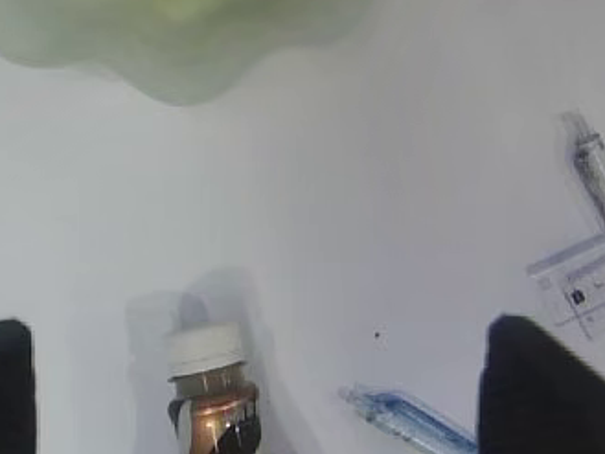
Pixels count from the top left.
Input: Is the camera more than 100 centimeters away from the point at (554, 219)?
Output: No
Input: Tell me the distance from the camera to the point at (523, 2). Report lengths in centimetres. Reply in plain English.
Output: Around 43.2 centimeters.
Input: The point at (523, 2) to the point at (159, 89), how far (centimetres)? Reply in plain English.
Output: Straight line: 18.6 centimeters.
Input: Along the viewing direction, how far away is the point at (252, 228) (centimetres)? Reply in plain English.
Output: I'd say 40.9 centimeters.
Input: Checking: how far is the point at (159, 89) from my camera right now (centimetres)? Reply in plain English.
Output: Maybe 35.7 centimeters.
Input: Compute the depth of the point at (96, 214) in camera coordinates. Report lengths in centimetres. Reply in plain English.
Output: About 39.8 centimeters from the camera.
